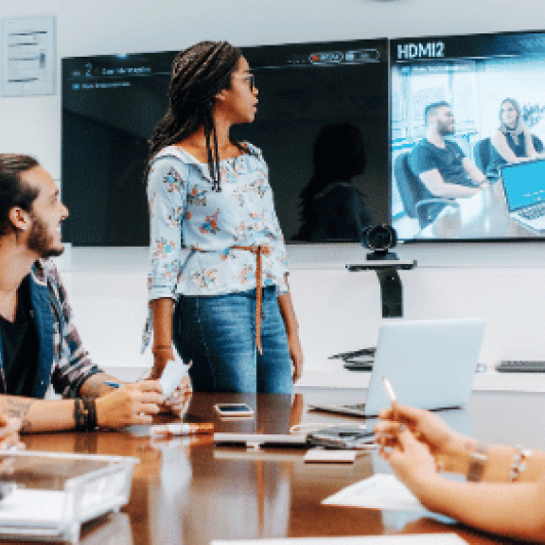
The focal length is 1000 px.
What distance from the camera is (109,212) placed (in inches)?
166

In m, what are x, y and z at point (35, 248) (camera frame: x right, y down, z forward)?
(-0.51, -0.05, 2.17)

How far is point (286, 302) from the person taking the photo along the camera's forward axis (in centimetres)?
282

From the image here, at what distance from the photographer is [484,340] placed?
152 inches

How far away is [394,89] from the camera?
12.8ft

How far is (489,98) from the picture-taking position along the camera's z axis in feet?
12.5

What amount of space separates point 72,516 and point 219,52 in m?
1.89

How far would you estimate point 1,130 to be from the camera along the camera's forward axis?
439cm

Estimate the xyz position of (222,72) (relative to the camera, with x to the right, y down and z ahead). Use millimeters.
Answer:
(-136, -547, 2714)

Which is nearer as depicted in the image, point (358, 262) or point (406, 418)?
point (406, 418)

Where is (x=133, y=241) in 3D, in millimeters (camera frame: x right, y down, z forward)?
(-580, -129, 4186)

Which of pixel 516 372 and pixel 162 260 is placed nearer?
pixel 162 260

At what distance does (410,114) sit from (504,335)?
92cm

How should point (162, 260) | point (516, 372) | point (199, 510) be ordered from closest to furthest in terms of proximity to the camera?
point (199, 510) < point (162, 260) < point (516, 372)

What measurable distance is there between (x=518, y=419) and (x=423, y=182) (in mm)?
986

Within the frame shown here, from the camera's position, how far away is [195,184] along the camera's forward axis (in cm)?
258

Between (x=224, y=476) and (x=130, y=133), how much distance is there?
115 inches

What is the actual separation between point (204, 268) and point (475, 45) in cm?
178

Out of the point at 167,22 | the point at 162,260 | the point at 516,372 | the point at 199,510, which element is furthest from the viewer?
the point at 167,22

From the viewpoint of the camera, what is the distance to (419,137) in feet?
12.7

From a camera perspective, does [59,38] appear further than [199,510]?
Yes

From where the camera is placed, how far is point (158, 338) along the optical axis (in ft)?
8.20

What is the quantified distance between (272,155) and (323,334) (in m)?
0.75
